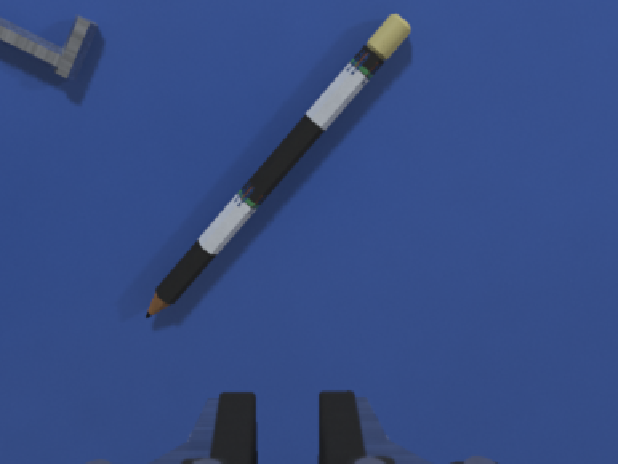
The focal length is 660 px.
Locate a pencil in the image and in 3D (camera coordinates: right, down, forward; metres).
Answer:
(280, 160), at (-0.009, -0.022, 0.204)

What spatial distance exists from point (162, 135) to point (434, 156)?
87 mm

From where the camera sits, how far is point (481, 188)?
216 millimetres

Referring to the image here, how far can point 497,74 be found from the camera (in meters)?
0.21

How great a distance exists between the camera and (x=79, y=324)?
22.5cm

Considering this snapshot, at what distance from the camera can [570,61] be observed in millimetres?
205

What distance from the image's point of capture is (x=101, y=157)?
20.9 cm

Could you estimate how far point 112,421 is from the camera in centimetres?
23.6

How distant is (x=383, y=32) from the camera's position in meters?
0.19

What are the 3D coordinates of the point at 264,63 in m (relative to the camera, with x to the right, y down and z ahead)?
(-0.014, -0.053, 0.202)

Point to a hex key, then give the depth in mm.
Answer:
[21,37], 191 mm

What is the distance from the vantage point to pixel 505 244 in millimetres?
222

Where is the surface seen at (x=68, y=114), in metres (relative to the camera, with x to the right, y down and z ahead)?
(-0.077, -0.037, 0.205)
